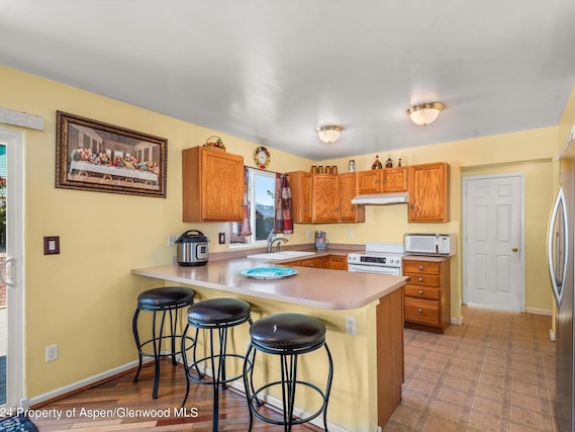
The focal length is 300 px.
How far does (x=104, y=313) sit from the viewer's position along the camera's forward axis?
256 cm

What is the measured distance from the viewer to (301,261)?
3794mm

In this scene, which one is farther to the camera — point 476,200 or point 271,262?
point 476,200

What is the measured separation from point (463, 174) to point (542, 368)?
2.79 m

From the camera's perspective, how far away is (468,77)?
2.11m

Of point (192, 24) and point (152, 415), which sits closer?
point (192, 24)

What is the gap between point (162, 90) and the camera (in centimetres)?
244

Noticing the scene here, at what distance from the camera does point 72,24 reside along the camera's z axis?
64.4 inches

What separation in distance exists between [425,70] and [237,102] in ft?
5.06

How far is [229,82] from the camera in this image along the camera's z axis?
227cm

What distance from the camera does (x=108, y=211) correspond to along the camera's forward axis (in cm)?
259

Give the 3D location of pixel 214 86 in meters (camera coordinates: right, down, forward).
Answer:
(-0.57, -1.02, 2.35)

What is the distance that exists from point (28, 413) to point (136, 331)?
78 centimetres

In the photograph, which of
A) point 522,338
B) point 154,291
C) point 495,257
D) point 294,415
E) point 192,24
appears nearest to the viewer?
point 192,24

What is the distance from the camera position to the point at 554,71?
1998 mm

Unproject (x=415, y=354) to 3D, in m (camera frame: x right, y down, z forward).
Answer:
(1.28, 1.38, 2.89)

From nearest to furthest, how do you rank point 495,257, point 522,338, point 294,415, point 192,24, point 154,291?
1. point 192,24
2. point 294,415
3. point 154,291
4. point 522,338
5. point 495,257

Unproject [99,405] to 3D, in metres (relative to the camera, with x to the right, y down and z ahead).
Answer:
(-1.36, 1.38, 2.21)

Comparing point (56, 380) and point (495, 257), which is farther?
point (495, 257)

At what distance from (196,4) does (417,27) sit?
1164 mm

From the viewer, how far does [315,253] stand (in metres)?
4.25

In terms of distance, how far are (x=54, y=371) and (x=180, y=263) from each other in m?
1.17

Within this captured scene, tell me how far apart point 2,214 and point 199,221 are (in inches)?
55.5
